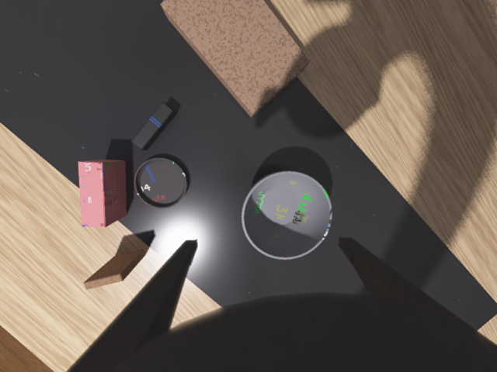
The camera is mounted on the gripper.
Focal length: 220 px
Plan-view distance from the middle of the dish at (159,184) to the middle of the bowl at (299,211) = 0.14 m
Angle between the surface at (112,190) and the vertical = 0°
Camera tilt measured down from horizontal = 80°
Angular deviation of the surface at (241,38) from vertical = 90°
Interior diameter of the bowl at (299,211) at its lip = 0.09 m
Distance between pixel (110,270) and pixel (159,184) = 0.10 m
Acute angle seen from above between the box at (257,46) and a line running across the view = 48°
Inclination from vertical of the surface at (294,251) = 5°
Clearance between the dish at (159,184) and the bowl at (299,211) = 0.07 m
